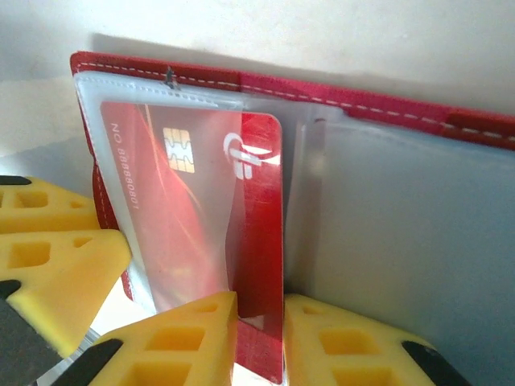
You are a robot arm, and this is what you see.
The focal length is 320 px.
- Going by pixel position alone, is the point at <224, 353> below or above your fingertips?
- below
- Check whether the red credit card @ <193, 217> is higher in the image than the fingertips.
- yes
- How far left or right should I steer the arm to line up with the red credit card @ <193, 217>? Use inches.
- 0.7 inches left
